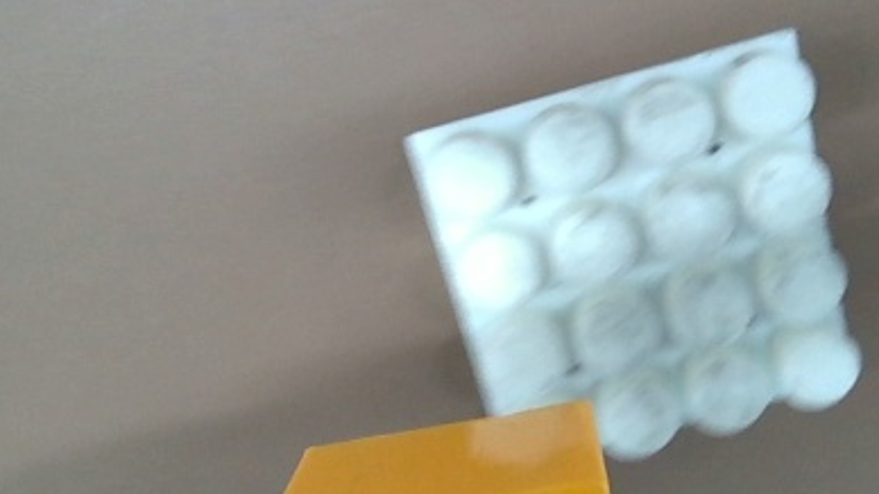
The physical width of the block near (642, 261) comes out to 0.121 m.
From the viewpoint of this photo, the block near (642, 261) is 0.281 m away.
